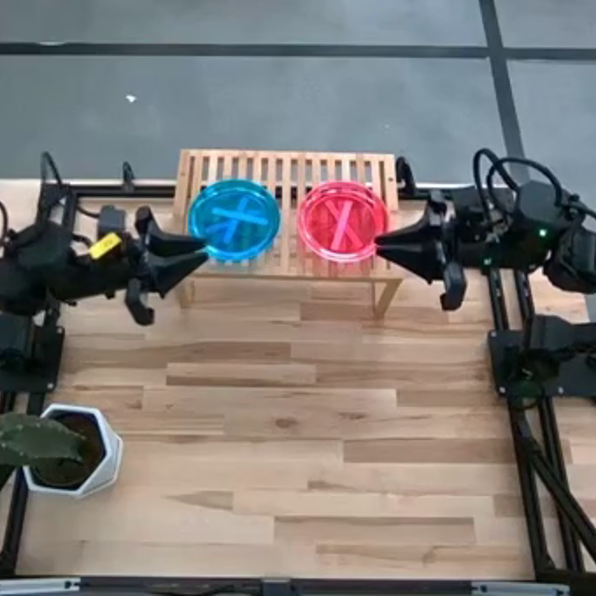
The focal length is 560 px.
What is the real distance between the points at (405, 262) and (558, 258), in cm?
17.5
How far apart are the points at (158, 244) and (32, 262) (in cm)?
16.2
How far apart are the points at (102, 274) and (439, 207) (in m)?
0.455
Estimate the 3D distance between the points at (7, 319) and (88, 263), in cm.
27.9
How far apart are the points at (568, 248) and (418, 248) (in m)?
0.174
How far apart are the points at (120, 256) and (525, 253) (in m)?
0.499
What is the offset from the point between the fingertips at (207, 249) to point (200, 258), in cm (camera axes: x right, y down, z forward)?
-0.7, 1.2, -1.5
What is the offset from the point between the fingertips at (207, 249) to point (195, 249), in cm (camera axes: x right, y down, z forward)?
-1.8, -0.1, 1.5
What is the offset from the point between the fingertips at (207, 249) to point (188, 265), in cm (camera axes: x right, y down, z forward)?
-2.3, 2.1, -1.5
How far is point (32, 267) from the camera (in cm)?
64.5
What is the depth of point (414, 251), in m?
0.695
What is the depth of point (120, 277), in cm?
71.1
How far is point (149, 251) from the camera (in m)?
0.744
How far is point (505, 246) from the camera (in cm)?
68.7
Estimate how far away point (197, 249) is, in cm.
74.1
